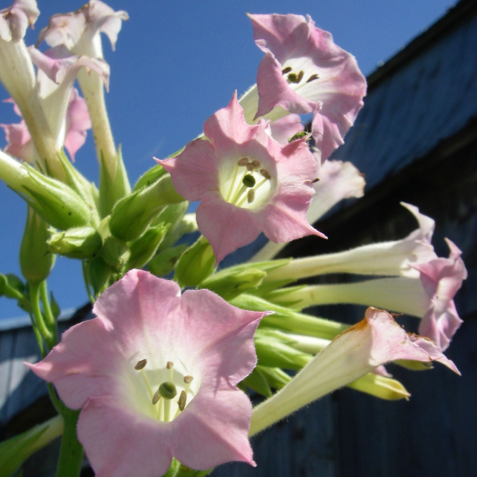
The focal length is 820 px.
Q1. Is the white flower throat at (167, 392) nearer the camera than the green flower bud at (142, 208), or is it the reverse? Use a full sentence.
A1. Comparing the white flower throat at (167, 392) and the green flower bud at (142, 208), the smaller distance from the camera belongs to the white flower throat.

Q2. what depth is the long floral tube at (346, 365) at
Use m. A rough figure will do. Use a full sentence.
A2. Looking through the camera, the long floral tube at (346, 365) is about 0.15 m away.

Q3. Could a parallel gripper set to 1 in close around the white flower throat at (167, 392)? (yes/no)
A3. yes

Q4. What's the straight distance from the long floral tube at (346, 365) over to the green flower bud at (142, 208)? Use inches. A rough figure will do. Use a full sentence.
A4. A string stretched from the long floral tube at (346, 365) to the green flower bud at (142, 208) would measure 2 in.

